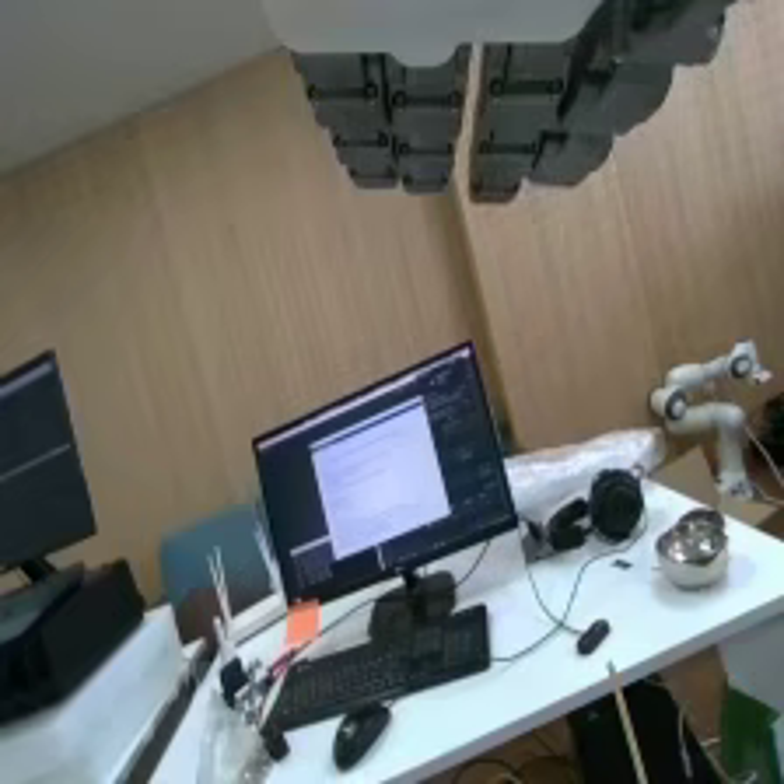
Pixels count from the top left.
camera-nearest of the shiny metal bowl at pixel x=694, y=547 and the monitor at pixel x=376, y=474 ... shiny metal bowl
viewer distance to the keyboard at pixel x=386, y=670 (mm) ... 897
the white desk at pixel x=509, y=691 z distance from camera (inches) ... 29.5
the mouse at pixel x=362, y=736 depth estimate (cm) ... 75.6
